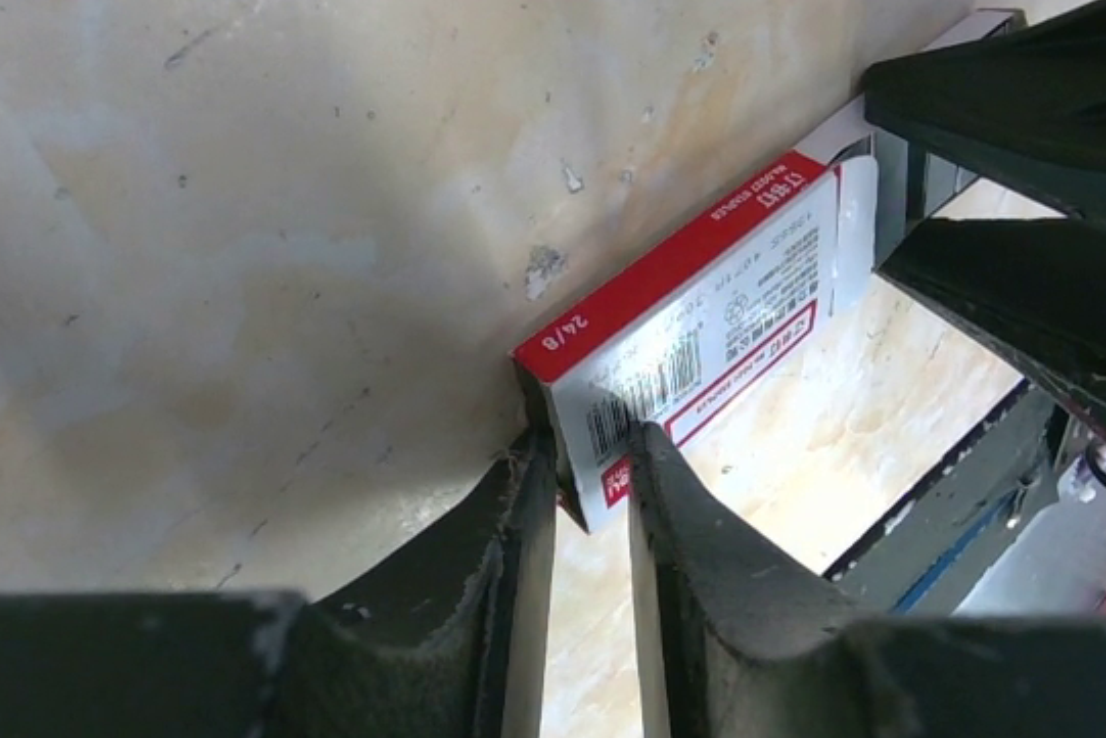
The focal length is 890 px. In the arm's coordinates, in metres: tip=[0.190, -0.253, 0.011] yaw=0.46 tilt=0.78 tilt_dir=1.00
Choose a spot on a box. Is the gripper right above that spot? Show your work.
Box: at (689, 324)
Where the gripper would land: (586, 443)
Offset right in the image: about 0.018 m
Offset up in the image: about 0.019 m
Image right, in the arm's axes = (cos(yaw), sin(yaw)) = (cos(0.46), sin(0.46)) = (0.896, 0.444)
Image up, in the arm's axes = (-sin(yaw), cos(yaw)) = (-0.444, 0.896)
Move = offset right * image right + offset up * image up = 0.018 * (0.896, 0.444) + 0.019 * (-0.444, 0.896) = (0.008, 0.025) m
New position = tip + move = (0.190, -0.253) + (0.008, 0.025) = (0.198, -0.228) m
Length of the move = sqrt(0.008^2 + 0.025^2) = 0.026 m
Lined up (within 0.02 m)? 0.026 >= 0.02, so no
